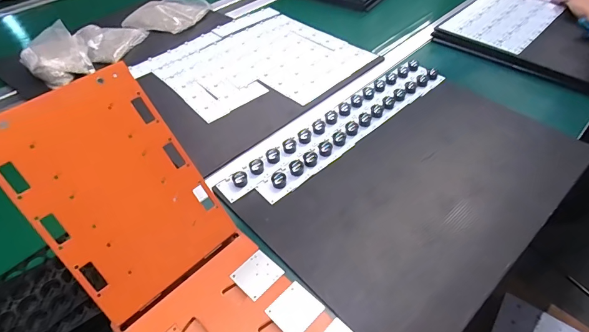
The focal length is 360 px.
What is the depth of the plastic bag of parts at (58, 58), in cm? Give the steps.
Edge pixels: (51, 25), (93, 72)
Physical size ≈ 13.5 cm
Apparent size = √((93 - 51)² + (72 - 25)²) = 63 px
Depth = focal length · physical size / apparent size = 360 · 13.5 / 63 = 77.1 cm
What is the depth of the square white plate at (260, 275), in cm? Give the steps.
Edge pixels: (241, 289), (272, 260)
Physical size ≈ 4.9 cm
Apparent size = √((272 - 241)² + (289 - 260)²) = 42 px
Depth = focal length · physical size / apparent size = 360 · 4.9 / 42 = 42.0 cm
